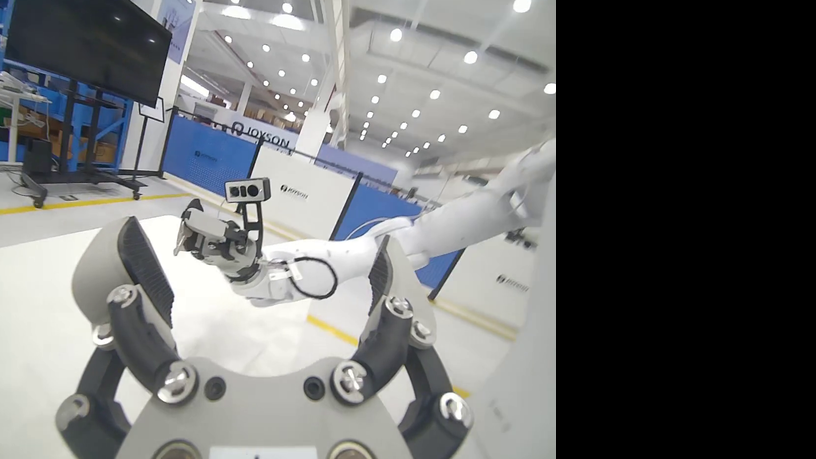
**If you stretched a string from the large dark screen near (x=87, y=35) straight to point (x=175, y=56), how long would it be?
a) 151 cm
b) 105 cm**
a

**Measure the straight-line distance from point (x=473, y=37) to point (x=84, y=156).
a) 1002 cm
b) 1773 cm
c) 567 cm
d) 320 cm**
c

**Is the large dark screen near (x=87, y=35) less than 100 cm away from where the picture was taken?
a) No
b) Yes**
a

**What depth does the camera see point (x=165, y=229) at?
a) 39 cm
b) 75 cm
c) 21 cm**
b

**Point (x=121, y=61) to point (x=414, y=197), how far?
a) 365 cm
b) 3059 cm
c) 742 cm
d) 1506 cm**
a

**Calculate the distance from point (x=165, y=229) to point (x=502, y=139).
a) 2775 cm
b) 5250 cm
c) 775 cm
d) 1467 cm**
c

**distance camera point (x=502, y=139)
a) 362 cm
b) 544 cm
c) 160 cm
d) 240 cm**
b

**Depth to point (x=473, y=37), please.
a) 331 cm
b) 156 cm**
a

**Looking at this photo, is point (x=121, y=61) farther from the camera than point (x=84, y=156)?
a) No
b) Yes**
a

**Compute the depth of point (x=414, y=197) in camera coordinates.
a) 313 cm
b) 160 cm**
a

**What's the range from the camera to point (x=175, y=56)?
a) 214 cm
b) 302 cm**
b

